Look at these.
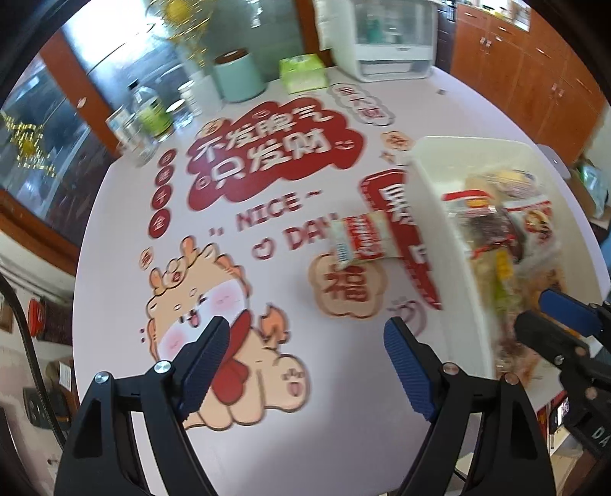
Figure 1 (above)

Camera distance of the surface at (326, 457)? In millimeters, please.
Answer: 183 mm
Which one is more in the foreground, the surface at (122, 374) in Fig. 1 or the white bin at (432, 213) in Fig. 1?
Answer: the white bin at (432, 213) in Fig. 1
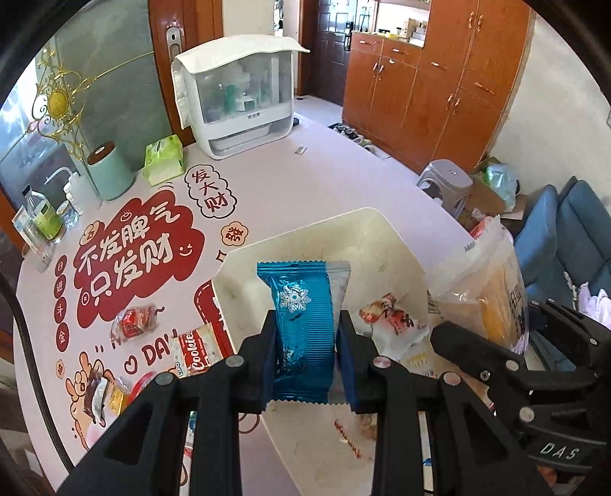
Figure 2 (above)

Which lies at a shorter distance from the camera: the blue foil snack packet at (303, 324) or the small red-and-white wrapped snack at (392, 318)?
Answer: the blue foil snack packet
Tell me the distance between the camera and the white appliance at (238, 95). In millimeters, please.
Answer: 423 mm
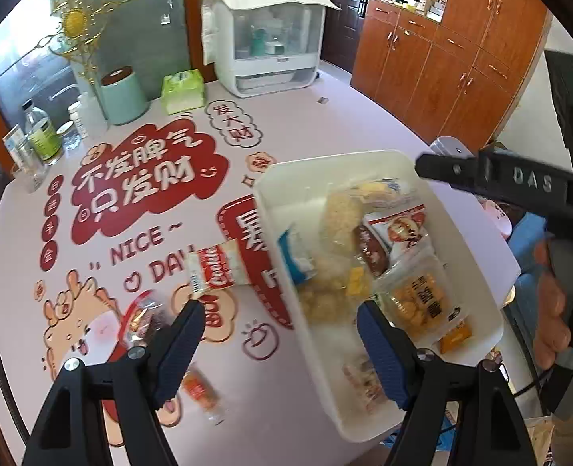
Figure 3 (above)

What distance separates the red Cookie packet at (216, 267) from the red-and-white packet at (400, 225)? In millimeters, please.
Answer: 246 mm
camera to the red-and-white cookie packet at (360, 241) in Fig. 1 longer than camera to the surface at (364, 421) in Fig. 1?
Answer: yes
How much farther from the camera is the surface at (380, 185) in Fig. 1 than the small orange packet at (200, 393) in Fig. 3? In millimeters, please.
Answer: 96 mm
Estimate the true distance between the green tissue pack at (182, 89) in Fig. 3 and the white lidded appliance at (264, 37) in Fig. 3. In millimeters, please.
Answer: 225 mm
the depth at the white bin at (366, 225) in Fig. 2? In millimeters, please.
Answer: 340 mm
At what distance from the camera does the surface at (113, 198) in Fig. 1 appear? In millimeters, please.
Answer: 435 mm
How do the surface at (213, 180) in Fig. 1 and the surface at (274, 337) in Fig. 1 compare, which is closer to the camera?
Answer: the surface at (274, 337) in Fig. 1
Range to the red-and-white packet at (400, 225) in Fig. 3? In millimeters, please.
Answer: 305 mm
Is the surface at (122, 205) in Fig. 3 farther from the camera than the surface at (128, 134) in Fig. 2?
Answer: no
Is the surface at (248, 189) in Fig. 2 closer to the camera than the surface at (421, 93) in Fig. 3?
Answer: yes
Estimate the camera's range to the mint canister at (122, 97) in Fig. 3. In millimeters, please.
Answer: 421 mm
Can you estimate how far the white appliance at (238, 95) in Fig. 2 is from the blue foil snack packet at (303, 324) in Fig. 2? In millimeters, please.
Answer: 532 mm
